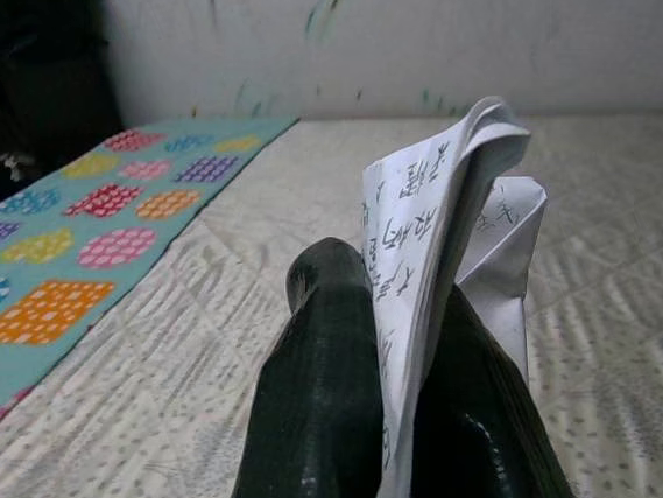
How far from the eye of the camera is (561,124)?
1.123m

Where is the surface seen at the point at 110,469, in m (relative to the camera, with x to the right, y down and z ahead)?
(-0.196, 0.195, 0.425)

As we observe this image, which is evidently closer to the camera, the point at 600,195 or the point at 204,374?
the point at 204,374

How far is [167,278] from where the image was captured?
0.699 metres

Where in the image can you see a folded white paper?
(442, 210)

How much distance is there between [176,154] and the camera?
3.845ft

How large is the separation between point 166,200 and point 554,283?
0.720 meters

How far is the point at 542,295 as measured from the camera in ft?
1.886

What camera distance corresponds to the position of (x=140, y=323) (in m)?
0.609

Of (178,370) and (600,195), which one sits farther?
(600,195)

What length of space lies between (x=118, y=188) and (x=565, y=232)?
87.0 centimetres

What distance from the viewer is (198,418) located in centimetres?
46.5

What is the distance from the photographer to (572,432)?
40.9 cm

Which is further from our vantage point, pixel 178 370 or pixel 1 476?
pixel 178 370

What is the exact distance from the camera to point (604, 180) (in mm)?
838

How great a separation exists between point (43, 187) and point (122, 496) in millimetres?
876

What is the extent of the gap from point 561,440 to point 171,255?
592 millimetres

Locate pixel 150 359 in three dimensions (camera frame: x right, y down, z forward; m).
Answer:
(-0.206, 0.126, 0.545)
